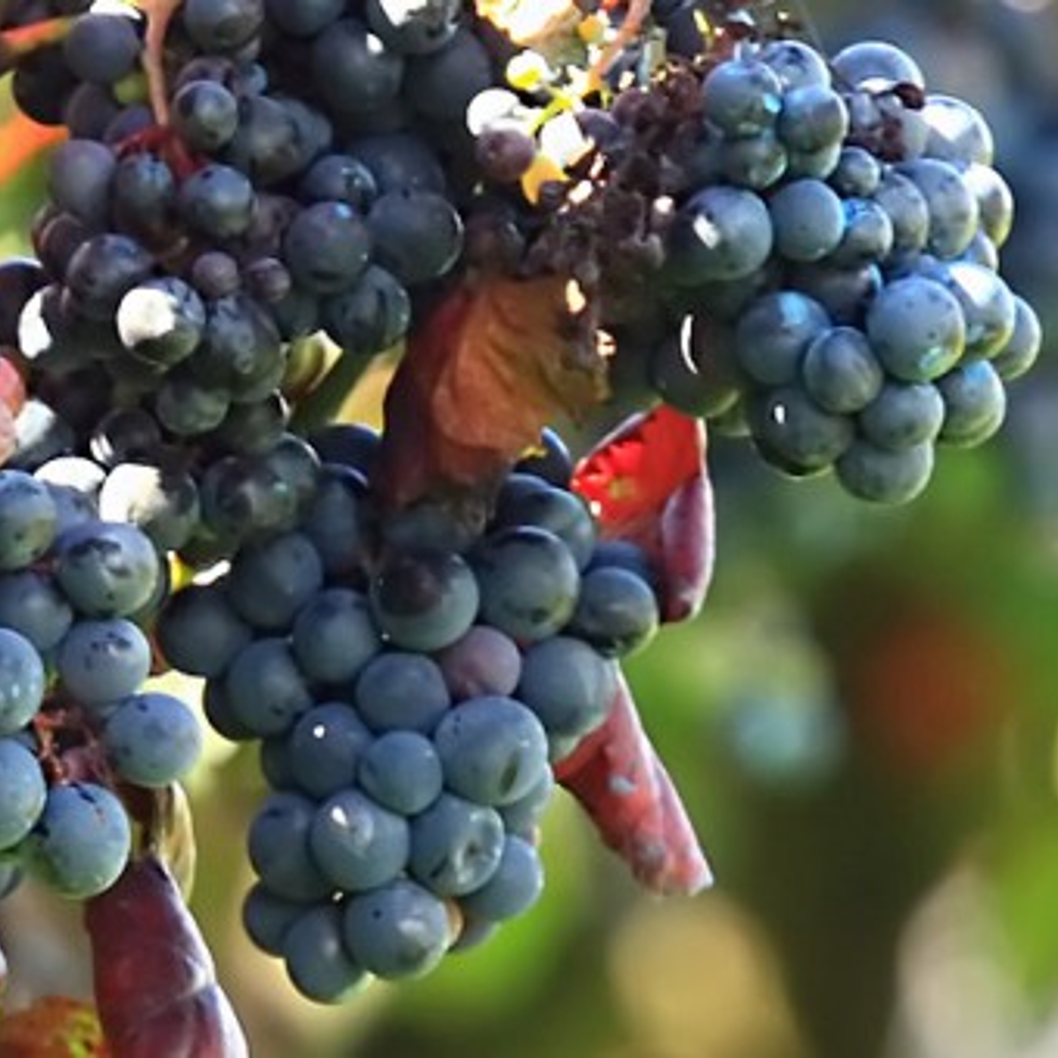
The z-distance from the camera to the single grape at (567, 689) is 0.667 meters.
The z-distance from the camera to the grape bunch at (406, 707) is 0.658 meters.
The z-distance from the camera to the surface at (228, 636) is 0.666 meters.
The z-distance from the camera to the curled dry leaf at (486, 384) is 0.663 meters.
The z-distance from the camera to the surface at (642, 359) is 0.672 meters.
